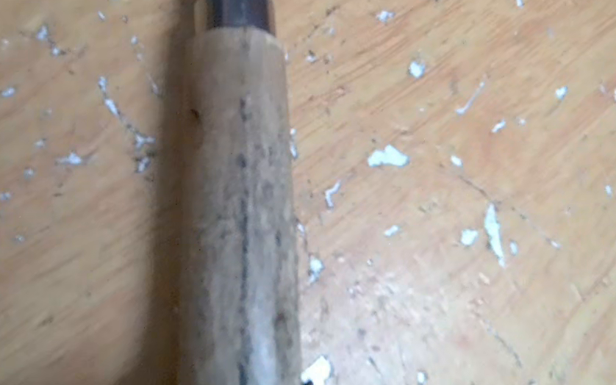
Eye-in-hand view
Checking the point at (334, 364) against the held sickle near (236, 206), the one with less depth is the held sickle near (236, 206).
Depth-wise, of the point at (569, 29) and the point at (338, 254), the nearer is the point at (338, 254).
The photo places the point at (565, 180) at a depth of 141 millimeters.
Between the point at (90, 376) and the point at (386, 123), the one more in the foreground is the point at (90, 376).
